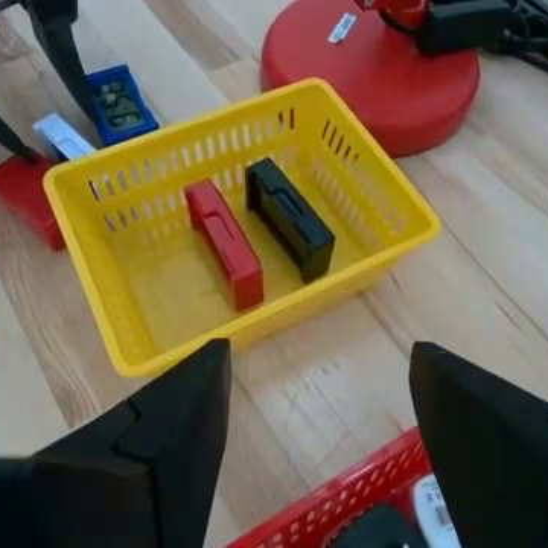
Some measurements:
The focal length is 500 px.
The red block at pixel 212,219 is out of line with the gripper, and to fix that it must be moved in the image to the right.
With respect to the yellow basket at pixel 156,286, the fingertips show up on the right side of the frame.
